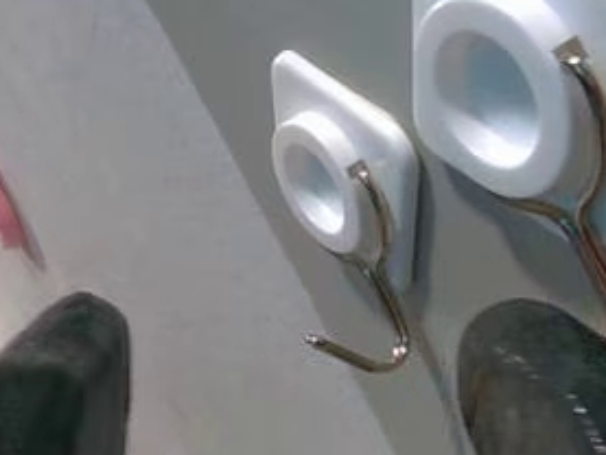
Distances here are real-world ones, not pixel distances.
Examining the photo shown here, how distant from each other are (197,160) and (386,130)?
0.353 feet

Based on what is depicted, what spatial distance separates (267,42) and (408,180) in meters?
0.05

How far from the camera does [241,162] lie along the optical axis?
0.23 m

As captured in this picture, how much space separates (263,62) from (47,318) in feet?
0.37

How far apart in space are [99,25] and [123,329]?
0.20 meters

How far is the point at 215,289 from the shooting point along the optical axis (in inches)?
11.88

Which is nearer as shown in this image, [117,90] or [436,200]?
[436,200]

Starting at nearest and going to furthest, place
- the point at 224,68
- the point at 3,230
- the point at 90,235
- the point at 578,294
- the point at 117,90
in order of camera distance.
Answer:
the point at 578,294
the point at 224,68
the point at 117,90
the point at 90,235
the point at 3,230

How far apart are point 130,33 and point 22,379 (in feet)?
0.65

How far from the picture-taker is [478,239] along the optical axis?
149mm

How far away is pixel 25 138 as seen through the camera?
1.526 feet

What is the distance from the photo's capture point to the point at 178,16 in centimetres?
21.9

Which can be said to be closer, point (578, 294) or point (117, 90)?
point (578, 294)

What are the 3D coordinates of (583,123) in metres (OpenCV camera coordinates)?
(0.034, -0.013, 0.113)

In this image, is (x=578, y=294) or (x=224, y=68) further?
(x=224, y=68)

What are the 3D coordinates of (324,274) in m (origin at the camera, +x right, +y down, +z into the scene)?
(0.005, 0.012, 0.211)

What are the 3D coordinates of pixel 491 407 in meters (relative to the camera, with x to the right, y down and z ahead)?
(0.019, 0.019, 0.092)

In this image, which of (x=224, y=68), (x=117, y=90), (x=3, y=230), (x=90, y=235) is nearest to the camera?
(x=224, y=68)

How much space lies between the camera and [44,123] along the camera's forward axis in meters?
0.40

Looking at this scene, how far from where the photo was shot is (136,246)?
1.203ft

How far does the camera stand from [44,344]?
3.12 inches

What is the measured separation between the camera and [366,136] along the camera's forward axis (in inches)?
6.41

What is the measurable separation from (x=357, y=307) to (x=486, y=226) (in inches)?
2.47
